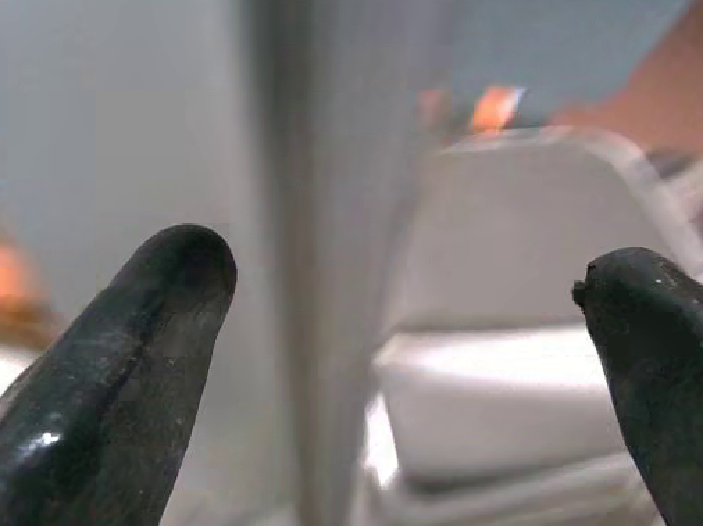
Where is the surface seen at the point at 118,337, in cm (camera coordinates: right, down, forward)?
(-2.7, 0.9, 6.6)

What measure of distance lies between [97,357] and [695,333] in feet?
0.236

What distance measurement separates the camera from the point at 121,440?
0.208 feet

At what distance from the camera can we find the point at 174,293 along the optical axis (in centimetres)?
7.8

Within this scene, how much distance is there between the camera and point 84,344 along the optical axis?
6.6 cm

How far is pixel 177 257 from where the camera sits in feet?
0.275

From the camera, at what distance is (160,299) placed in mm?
74

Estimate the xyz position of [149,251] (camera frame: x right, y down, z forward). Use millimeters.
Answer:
(-30, -2, 85)

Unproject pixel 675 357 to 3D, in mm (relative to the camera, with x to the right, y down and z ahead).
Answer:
(43, 12, 74)

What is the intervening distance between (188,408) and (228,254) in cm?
2.8

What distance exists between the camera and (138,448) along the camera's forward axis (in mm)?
68

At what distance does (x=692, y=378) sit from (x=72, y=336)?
7.6 cm

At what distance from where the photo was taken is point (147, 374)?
68 mm

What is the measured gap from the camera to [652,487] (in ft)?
0.278

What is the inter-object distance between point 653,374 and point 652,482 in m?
0.018

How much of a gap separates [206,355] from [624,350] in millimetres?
67

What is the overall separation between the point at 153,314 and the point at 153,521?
27 millimetres

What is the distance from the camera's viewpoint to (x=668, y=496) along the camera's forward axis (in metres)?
0.080
